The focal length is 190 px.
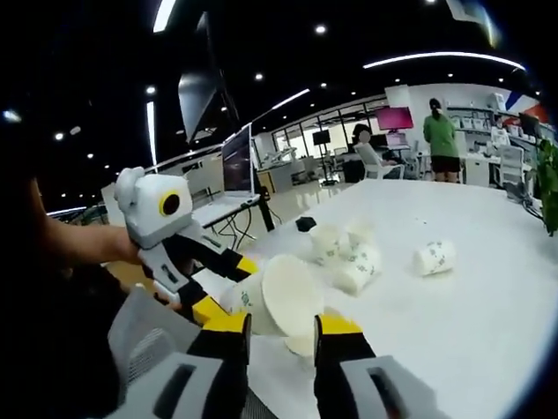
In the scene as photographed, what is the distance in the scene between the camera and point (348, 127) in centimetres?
489.9

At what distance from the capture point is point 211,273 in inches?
20.09

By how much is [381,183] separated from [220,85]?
3.301ft

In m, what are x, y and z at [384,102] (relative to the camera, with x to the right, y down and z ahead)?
(2.916, -3.082, 3.964)

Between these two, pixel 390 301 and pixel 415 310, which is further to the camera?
pixel 390 301

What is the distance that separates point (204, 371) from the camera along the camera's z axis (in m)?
0.044

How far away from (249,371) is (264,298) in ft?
0.644

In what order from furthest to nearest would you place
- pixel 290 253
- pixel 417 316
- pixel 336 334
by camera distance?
1. pixel 290 253
2. pixel 417 316
3. pixel 336 334

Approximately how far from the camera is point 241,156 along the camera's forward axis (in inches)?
24.96

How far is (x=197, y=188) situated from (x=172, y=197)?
5769 millimetres

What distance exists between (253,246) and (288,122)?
5.797 metres

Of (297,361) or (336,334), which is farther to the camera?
(297,361)

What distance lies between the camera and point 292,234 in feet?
2.087

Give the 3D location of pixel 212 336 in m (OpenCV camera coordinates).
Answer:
(-0.033, 0.061, 0.071)

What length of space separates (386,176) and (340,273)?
2081 millimetres

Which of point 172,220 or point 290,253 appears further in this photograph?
point 290,253

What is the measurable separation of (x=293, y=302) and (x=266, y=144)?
613.6 cm

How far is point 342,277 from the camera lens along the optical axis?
1.000ft

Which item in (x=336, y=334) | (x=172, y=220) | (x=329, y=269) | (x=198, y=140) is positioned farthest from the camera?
(x=198, y=140)

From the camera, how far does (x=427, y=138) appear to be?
1.663 meters

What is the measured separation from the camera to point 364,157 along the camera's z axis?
2.090 m

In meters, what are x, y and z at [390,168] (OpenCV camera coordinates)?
(1.311, -0.517, 1.871)

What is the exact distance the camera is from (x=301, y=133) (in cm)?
552.6
